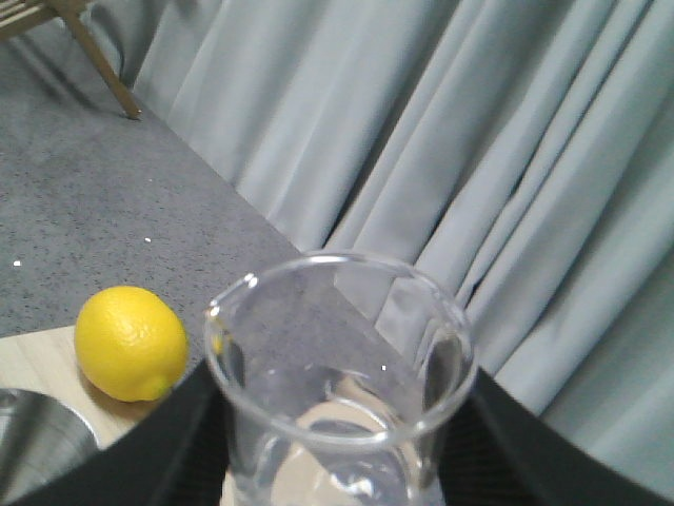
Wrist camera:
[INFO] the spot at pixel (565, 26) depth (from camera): 50.4 centimetres
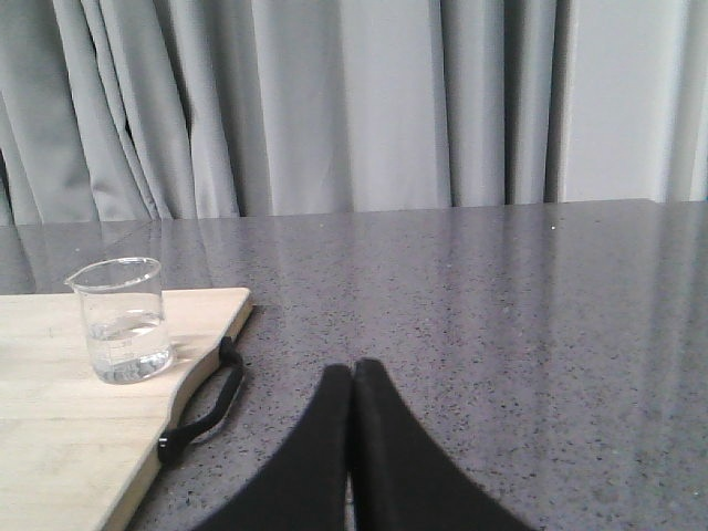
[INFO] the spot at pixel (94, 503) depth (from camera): 21.9 centimetres
